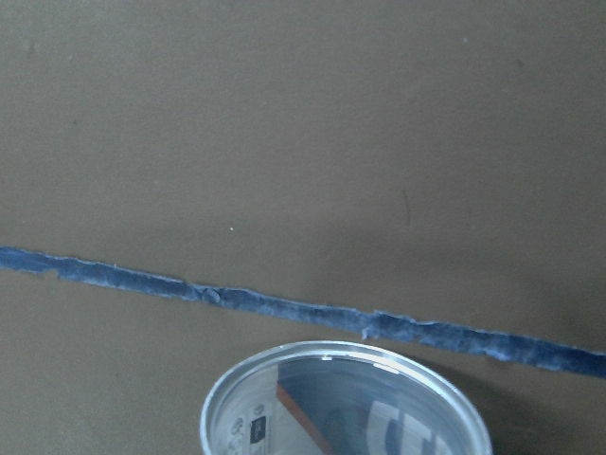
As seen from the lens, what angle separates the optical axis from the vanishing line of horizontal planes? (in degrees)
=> 72°.
